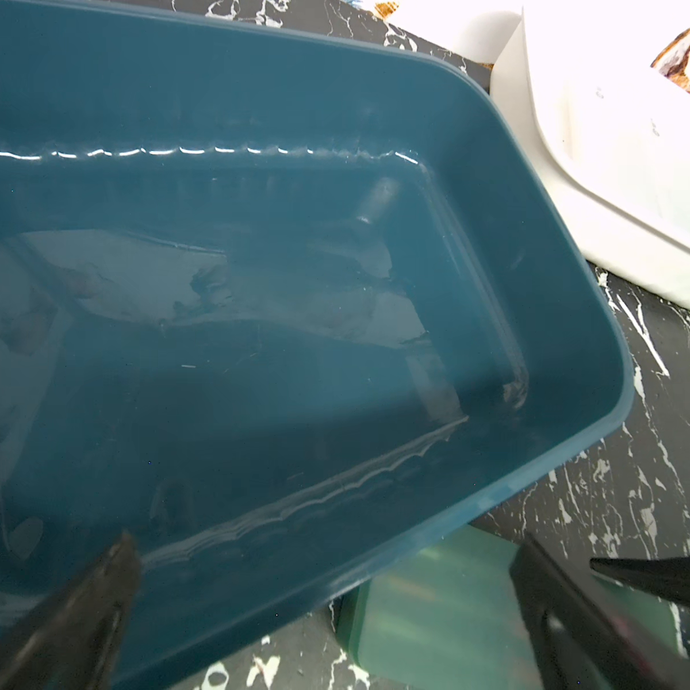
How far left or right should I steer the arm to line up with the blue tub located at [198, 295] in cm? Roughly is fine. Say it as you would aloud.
Left: seven centimetres
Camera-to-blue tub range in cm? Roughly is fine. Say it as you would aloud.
Twenty-one centimetres
